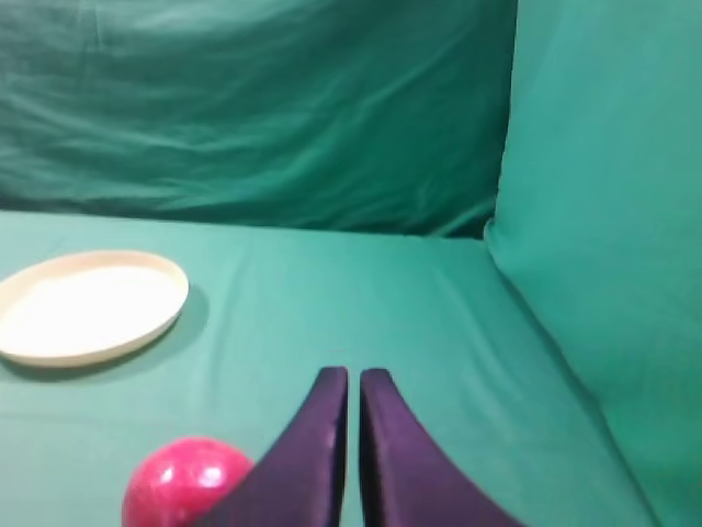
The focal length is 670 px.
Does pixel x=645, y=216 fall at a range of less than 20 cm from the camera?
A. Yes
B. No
B.
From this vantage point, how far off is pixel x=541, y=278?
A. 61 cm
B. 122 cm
A.
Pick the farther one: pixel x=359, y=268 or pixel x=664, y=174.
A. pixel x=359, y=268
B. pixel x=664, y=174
A.
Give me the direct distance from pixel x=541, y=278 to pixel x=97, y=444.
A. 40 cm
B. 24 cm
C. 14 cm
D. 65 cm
A.
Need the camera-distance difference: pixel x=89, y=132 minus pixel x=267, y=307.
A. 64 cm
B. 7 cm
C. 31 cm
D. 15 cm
D.
